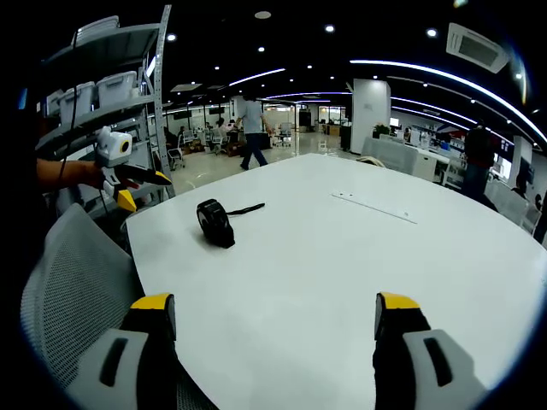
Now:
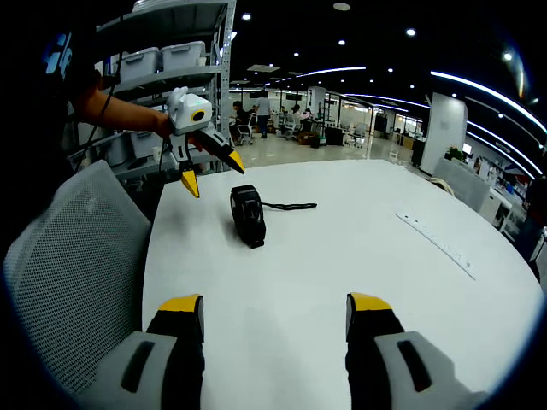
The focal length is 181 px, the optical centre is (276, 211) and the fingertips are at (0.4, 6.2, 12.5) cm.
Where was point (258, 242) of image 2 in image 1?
[230, 242]
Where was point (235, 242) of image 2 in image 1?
[211, 247]
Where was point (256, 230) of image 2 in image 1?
[225, 234]
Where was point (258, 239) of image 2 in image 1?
[229, 240]
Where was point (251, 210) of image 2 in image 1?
[220, 217]
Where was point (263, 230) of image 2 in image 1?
[231, 232]
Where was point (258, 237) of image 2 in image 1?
[229, 238]
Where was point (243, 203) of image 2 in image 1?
[212, 213]
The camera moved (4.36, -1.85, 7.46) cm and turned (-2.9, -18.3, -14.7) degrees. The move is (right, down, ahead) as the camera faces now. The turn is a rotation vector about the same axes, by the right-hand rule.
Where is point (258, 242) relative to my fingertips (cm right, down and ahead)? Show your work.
In image 1: (230, 242)
Lens distortion: too large to triangulate
Depth ≈ 30.6 cm
Right of the camera ≈ -3.1 cm
Down from the camera ≈ 5.4 cm
From the fingertips = (right, down, depth) - fingertips = (-3.1, 5.4, 30.6) - (0.4, 6.2, 12.5) = (-3.5, -0.8, 18.1) cm
Between the fingers? no
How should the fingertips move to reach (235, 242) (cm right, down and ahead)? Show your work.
In image 1: (211, 247)
Lens distortion: too large to triangulate
Depth ≈ 31.5 cm
Right of the camera ≈ -7.4 cm
Down from the camera ≈ 5.6 cm
From the fingertips = (right, down, depth) - fingertips = (-7.4, 5.6, 31.5) - (0.4, 6.2, 12.5) = (-7.8, -0.6, 19.0) cm
Between the fingers? no
